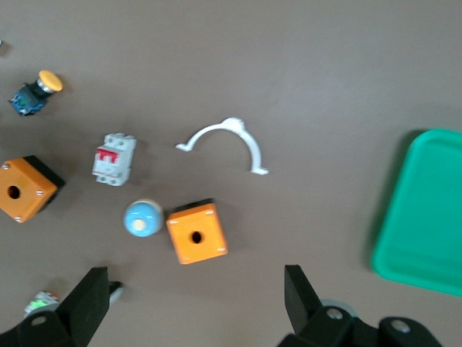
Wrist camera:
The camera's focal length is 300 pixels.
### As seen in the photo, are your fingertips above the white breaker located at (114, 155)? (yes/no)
no

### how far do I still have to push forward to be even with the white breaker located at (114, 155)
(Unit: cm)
approximately 29.0 centimeters

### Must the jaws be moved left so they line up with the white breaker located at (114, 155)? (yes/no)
yes

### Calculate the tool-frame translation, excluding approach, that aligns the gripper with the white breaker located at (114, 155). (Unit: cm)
left: 13.9 centimeters, up: 3.7 centimeters

